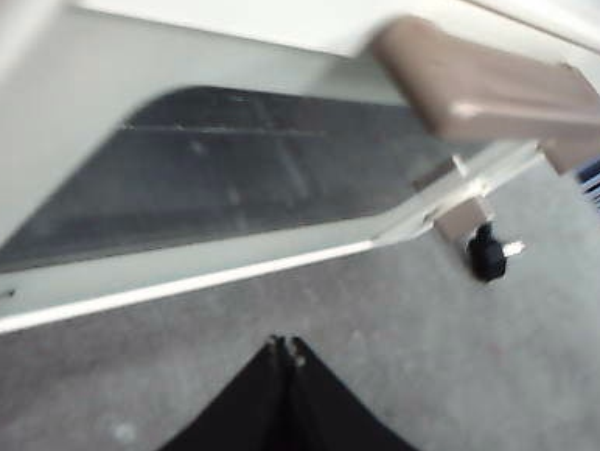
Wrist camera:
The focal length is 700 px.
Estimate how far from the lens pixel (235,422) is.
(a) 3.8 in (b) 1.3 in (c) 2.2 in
a
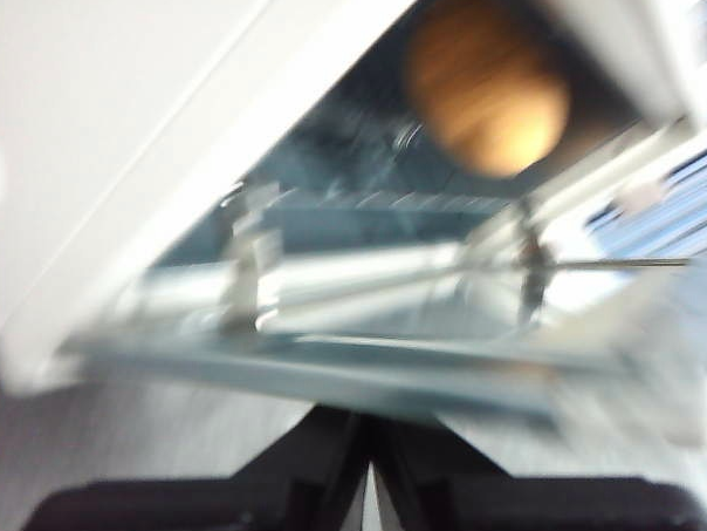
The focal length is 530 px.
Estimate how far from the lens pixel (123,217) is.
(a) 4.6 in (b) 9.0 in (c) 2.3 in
a
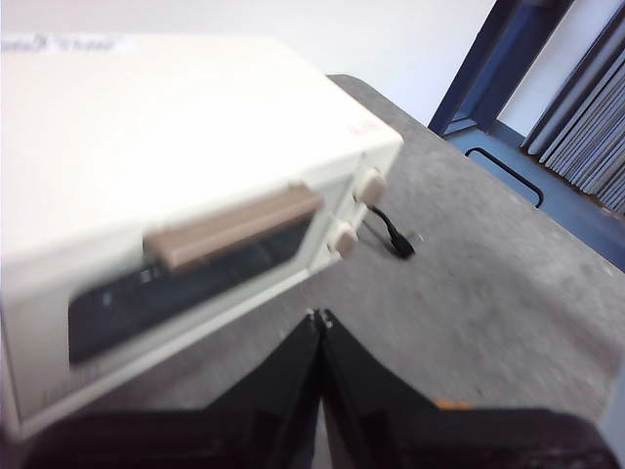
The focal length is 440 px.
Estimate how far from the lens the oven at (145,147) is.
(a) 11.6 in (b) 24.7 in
a
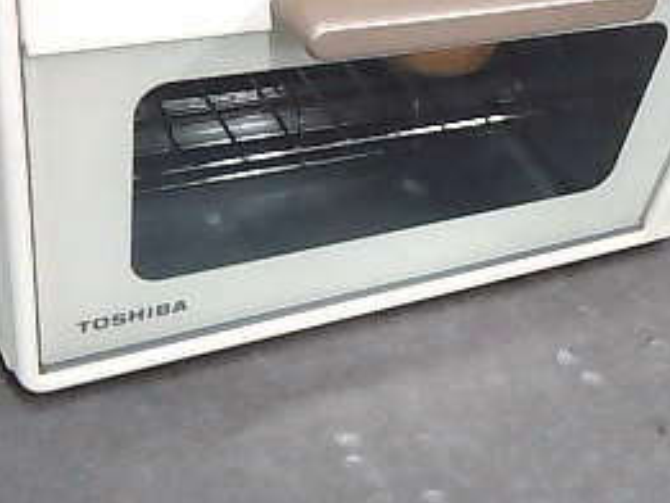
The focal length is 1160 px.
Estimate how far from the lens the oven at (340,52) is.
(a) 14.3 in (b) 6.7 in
a
